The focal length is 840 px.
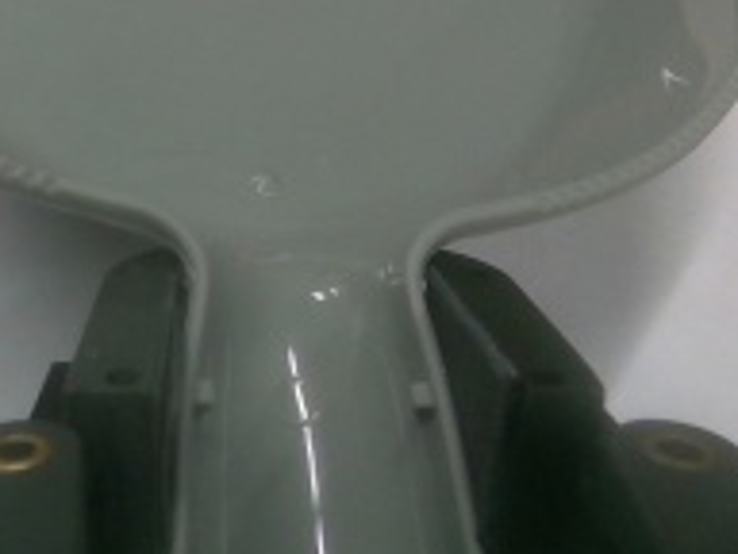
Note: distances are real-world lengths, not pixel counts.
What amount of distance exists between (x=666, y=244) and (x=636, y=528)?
13.2 cm

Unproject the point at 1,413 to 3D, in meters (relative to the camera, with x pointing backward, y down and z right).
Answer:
(-0.137, 0.024, -0.064)

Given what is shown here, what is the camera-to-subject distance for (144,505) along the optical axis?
7.2 cm

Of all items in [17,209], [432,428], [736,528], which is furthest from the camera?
[17,209]

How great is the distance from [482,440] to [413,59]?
0.346ft

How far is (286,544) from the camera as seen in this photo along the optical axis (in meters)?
0.080

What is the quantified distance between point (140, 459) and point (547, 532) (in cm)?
3.8

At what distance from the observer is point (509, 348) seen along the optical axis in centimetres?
8.3

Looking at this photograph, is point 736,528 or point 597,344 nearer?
point 736,528

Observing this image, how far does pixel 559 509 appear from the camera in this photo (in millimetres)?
80

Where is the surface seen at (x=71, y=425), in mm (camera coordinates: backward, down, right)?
(-70, 13, -26)

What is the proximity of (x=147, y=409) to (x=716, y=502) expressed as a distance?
0.148 feet

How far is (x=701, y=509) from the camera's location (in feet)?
0.219

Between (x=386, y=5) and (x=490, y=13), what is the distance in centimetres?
2.1

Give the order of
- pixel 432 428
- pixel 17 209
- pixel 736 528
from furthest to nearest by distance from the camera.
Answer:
pixel 17 209 → pixel 432 428 → pixel 736 528

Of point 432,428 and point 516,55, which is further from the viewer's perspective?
point 516,55

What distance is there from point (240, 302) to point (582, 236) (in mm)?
107

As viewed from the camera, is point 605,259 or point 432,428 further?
point 605,259

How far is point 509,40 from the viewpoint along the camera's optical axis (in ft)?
0.576

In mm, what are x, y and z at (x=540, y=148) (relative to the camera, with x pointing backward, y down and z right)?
(-156, -23, 30)

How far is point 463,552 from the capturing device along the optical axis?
0.263 feet

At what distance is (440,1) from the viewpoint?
177mm

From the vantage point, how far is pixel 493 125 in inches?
6.45
